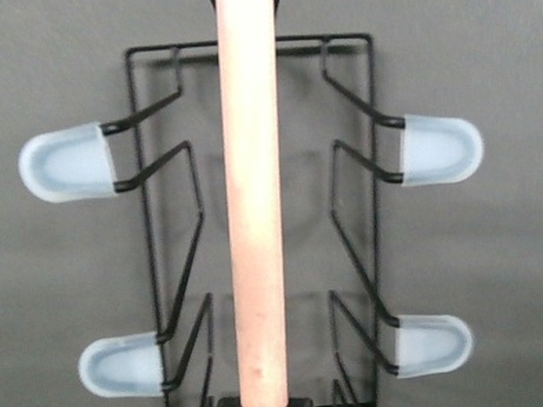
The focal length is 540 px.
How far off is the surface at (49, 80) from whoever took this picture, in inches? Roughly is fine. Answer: About 12 inches from the camera.
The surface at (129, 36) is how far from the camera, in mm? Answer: Somewhere near 311 millimeters.
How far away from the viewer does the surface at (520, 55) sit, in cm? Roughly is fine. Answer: The camera is 31 centimeters from the surface at (520, 55).
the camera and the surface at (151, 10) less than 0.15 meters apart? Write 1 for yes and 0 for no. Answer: 0
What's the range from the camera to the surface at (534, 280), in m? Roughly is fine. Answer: Depth: 0.33 meters.
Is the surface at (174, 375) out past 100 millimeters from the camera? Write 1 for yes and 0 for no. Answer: 1
